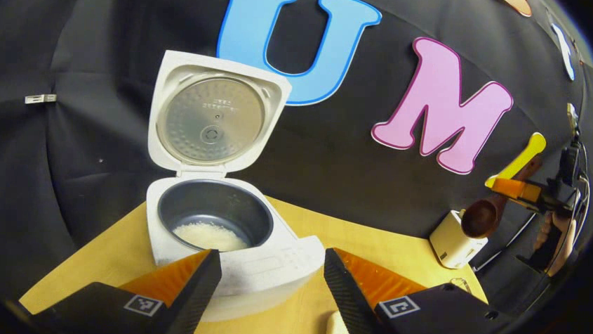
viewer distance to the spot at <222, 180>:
45 centimeters
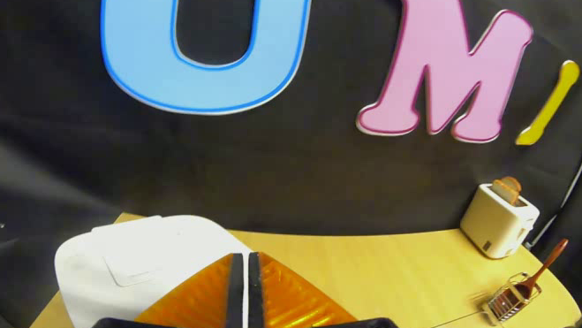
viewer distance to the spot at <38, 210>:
45 centimeters
